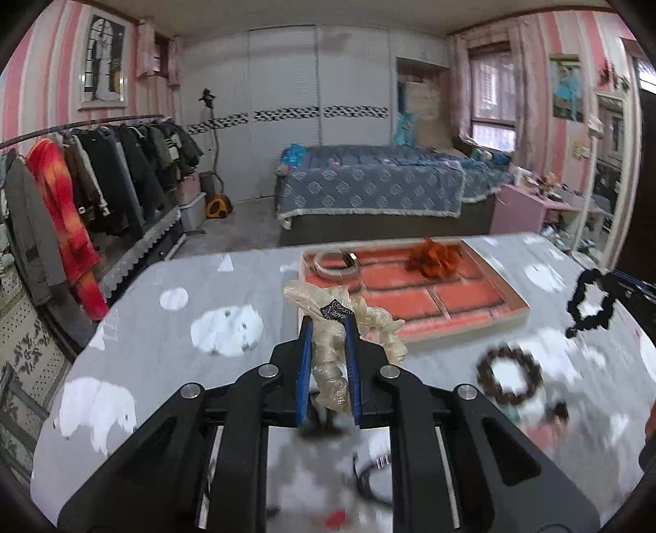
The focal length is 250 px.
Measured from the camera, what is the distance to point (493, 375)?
0.225 metres

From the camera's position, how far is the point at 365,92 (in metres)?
2.925

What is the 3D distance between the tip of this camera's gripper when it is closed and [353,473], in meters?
0.161

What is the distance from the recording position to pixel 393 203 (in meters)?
1.645

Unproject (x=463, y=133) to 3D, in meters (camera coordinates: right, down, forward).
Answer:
(1.910, -1.794, 2.856)

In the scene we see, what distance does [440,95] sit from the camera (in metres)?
3.032

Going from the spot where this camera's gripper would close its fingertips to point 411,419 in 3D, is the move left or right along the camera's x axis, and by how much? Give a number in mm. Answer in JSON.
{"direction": "right", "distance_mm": 21}

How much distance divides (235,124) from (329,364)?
11.939ft

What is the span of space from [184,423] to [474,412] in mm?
78

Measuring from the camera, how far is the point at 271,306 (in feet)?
1.239

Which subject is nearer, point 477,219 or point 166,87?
point 477,219

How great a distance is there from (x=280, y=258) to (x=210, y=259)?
0.158 m

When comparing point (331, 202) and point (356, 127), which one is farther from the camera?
point (356, 127)

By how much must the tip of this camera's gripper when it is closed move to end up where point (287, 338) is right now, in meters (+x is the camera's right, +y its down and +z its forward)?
(-0.053, 0.067, 0.192)

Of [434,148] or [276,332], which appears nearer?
[276,332]

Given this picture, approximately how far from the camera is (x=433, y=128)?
3.276 meters

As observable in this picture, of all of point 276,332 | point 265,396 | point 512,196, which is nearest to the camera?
point 265,396

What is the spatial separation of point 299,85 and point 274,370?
11.930 ft

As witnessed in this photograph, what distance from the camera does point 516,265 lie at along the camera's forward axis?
0.429 metres

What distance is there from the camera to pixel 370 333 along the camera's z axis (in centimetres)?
13.0

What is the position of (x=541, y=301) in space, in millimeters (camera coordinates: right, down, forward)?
(378, 71, 326)

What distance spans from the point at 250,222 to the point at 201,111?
184.9 cm

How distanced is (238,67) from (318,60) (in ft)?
3.543

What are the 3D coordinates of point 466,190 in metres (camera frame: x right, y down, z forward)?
(1.049, -0.532, 1.657)

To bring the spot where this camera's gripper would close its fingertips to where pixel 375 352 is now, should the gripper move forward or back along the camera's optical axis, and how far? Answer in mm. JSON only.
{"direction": "back", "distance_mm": 42}

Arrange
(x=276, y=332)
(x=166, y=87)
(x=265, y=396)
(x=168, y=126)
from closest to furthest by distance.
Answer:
(x=265, y=396) → (x=276, y=332) → (x=168, y=126) → (x=166, y=87)

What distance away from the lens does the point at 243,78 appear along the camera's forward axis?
103.21 inches
